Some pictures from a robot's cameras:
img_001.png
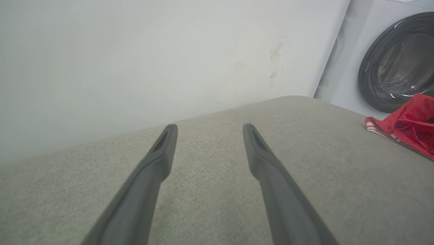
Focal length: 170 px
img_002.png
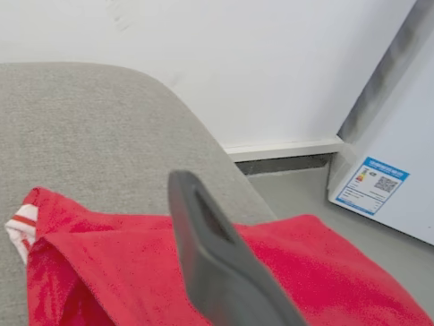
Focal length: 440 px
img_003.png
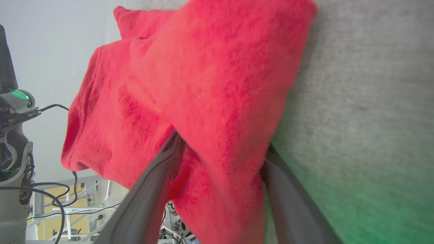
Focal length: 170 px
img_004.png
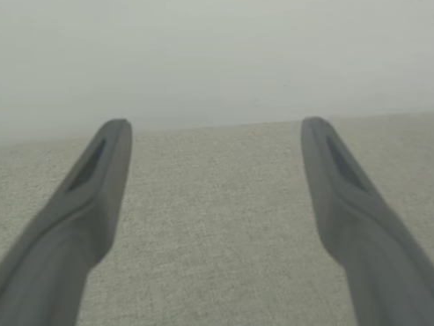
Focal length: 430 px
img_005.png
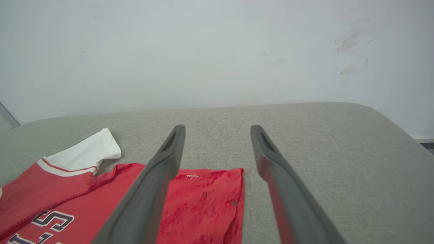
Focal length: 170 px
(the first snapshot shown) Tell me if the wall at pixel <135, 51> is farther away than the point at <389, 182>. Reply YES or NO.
YES
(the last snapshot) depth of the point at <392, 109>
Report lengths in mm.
Approximately 572mm.
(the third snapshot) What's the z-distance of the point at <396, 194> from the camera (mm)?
The camera is 50mm from the point at <396, 194>.
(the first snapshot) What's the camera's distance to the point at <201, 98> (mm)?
518mm from the camera.
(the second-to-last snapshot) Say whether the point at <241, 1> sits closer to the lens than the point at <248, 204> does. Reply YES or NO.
NO
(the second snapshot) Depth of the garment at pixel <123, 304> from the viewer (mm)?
170mm.
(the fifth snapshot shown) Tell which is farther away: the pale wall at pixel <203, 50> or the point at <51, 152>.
The farther one is the pale wall at pixel <203, 50>.
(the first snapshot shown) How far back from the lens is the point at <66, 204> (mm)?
The point at <66, 204> sits about 142mm away.
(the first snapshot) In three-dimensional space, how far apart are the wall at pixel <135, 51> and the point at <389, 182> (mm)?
They're about 482mm apart.
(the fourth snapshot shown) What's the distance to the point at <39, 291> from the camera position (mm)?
I'd estimate 69mm.
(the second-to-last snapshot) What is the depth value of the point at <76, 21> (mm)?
Somewhere near 477mm.
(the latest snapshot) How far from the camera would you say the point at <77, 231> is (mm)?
About 201mm from the camera.
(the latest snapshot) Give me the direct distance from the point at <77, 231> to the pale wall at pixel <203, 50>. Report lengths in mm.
Estimated: 501mm.
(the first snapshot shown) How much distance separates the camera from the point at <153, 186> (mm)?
Close to 70mm.
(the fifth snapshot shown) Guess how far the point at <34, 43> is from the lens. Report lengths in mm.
Roughly 550mm from the viewpoint.
